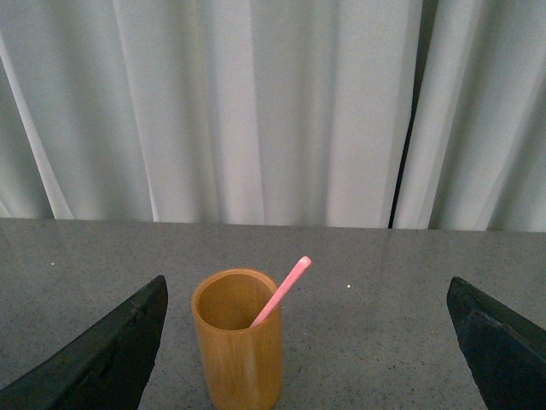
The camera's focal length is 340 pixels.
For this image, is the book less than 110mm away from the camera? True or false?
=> Not in view
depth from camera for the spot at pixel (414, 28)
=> 486mm
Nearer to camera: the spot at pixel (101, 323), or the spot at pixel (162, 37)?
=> The spot at pixel (101, 323)
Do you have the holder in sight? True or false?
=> True
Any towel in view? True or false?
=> False
